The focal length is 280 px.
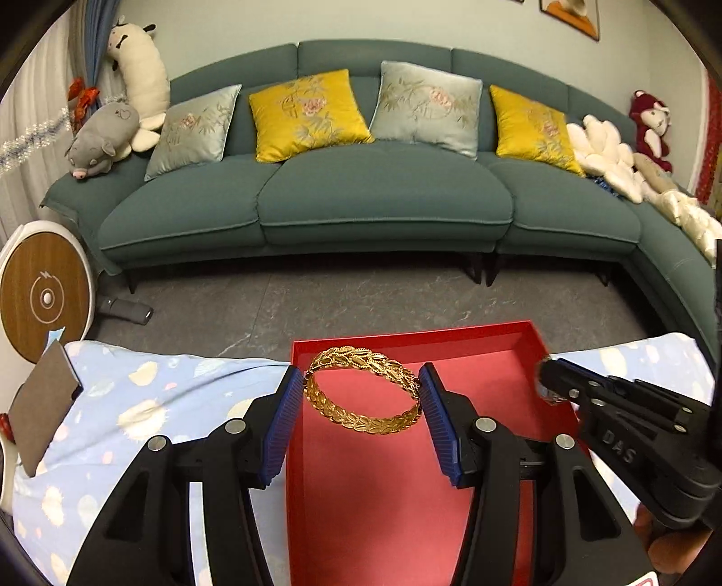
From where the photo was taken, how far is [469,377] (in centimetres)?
26.5

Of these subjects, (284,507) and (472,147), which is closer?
(284,507)

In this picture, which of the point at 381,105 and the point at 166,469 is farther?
the point at 381,105

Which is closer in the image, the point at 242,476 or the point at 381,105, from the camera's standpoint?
the point at 242,476

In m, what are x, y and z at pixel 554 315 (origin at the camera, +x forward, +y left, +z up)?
(0.830, -0.687, -0.044)

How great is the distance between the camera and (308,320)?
2.749 feet

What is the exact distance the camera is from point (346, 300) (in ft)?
2.932

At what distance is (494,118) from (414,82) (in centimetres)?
37.9

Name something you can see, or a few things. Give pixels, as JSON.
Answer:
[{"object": "gold openwork leaf-pattern bangle", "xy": [363, 392]}]

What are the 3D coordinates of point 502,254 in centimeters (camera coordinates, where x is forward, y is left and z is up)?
(85.6, -47.2, 16.3)

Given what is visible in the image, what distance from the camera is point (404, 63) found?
0.815 m

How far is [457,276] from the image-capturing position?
0.977 m

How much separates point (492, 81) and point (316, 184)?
103.3 cm

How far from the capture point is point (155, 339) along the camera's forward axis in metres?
0.776

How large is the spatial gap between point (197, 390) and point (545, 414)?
0.357m

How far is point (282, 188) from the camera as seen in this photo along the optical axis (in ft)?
2.244

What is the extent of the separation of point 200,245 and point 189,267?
43.7 centimetres

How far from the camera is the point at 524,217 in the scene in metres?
0.673
